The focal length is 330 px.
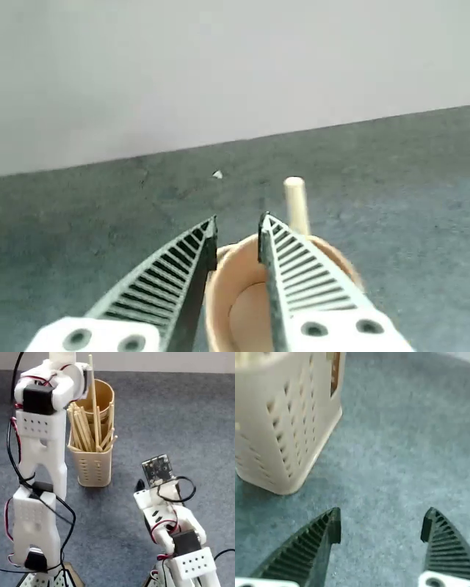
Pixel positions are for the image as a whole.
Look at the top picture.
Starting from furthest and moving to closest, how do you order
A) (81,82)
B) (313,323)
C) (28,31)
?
(81,82) > (28,31) > (313,323)

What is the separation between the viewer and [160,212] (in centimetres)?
41.0

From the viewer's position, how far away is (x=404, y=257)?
358 millimetres

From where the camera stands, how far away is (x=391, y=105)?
0.460m

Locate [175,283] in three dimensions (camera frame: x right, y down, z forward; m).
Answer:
(-0.017, 0.031, 0.096)

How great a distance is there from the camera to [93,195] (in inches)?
16.93

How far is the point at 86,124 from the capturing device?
402 millimetres

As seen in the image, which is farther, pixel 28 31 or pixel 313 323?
pixel 28 31

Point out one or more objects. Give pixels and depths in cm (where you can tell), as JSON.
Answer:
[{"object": "top paper cup", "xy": [235, 300]}, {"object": "pale wall", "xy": [221, 65], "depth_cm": 36.6}]

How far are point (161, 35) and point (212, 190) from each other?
0.188 meters

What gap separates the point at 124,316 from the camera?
83mm

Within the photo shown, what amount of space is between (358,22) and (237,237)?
0.877 feet

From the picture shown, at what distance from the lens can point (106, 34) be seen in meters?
0.322

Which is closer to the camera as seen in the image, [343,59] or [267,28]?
[267,28]

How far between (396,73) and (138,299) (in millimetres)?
430

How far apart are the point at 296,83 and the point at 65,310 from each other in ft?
1.180

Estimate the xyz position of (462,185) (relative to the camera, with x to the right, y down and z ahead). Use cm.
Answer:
(27.7, 1.0, 40.5)

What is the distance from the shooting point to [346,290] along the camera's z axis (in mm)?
87
